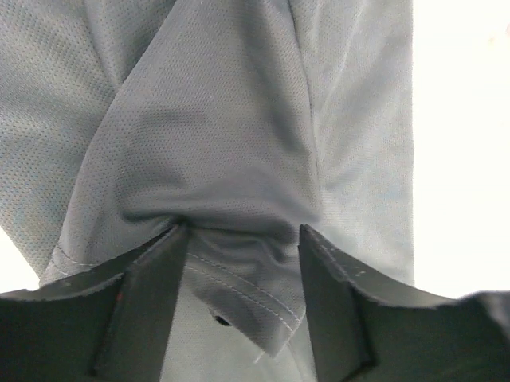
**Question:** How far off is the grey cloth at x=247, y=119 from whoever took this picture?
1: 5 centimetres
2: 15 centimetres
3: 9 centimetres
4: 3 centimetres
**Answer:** 2: 15 centimetres

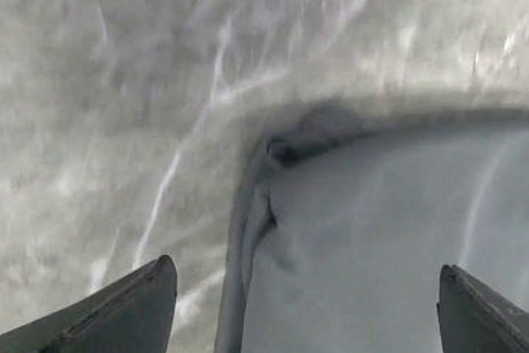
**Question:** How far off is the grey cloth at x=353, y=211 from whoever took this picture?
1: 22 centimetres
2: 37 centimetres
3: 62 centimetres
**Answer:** 1: 22 centimetres

